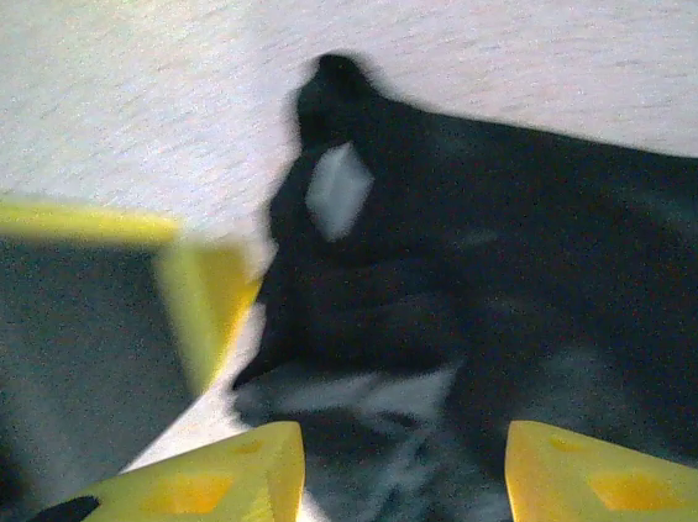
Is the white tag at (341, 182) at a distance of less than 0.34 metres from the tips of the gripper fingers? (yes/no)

yes

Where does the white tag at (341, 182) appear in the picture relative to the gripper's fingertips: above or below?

above

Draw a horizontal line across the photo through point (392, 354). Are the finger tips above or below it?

below

